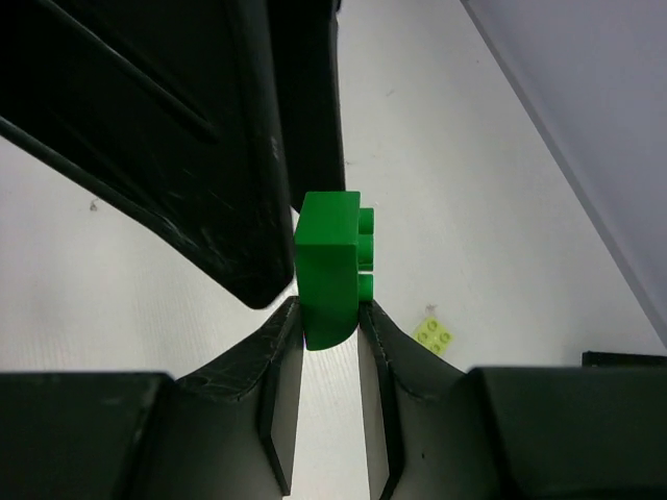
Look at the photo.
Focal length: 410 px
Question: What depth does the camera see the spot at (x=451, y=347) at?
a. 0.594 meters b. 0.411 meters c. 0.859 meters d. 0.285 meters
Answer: b. 0.411 meters

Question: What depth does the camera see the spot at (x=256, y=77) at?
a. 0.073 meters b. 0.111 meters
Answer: a. 0.073 meters

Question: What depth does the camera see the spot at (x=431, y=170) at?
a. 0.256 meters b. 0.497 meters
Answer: b. 0.497 meters

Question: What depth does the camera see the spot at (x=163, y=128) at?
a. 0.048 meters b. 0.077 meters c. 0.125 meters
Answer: b. 0.077 meters

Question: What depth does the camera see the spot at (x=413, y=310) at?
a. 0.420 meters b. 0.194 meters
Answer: a. 0.420 meters

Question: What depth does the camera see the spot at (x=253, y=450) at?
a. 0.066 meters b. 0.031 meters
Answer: a. 0.066 meters

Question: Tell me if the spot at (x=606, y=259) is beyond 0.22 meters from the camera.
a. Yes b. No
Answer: a. Yes

